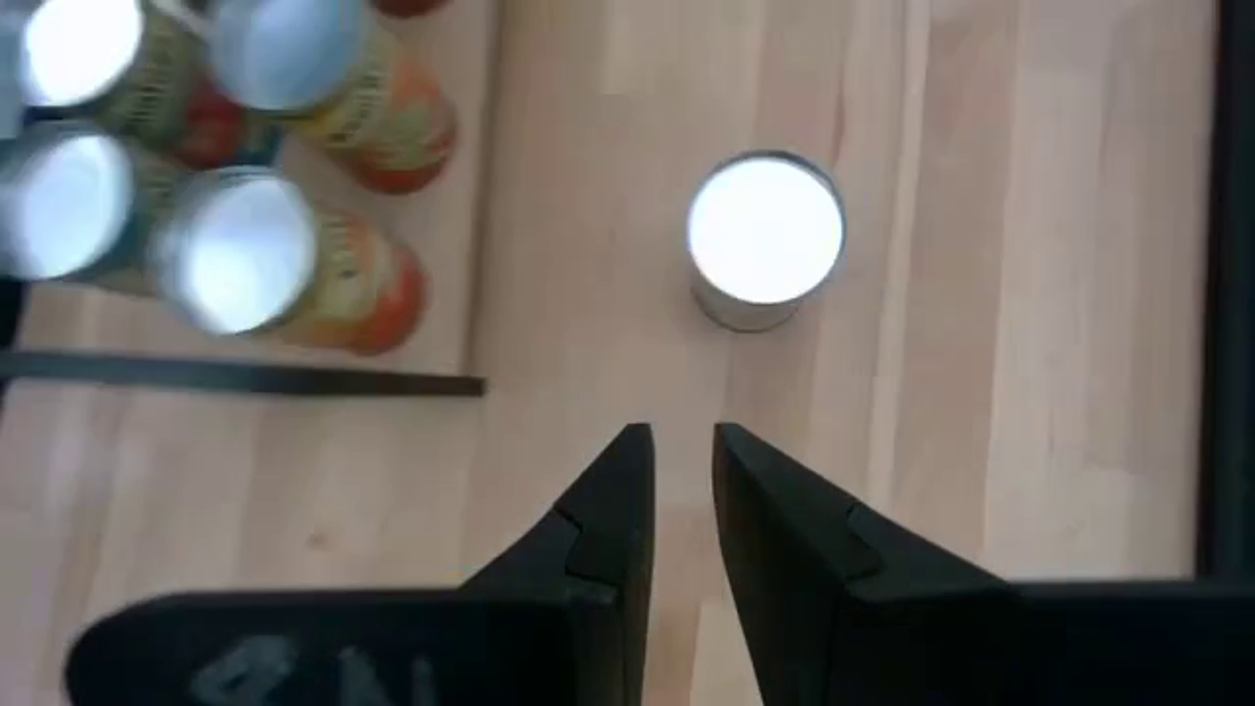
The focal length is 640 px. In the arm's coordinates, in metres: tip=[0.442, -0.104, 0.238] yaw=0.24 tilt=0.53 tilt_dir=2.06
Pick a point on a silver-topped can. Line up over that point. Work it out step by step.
Silver-topped can: pixel (89, 187)
Spot straight below the gripper: (710, 453)
Error right in the picture ~ -0.247 m
Error up in the picture ~ 0.106 m
Picture right, in the arm's axes = (cos(yaw), sin(yaw)) = (cos(0.24), sin(0.24)) = (0.971, 0.238)
Picture up, in the arm's axes = (-sin(yaw), cos(yaw)) = (-0.238, 0.971)
Move = error right * picture right + error up * picture up = -0.247 * (0.971, 0.238) + 0.106 * (-0.238, 0.971) = (-0.265, 0.044) m
New position = tip + move = (0.442, -0.104) + (-0.265, 0.044) = (0.177, -0.060) m
Length of the move = sqrt((-0.265)**2 + 0.044**2) = 0.269 m
Lined up before moving (within 0.02 m)? 0.269 >= 0.02, so no
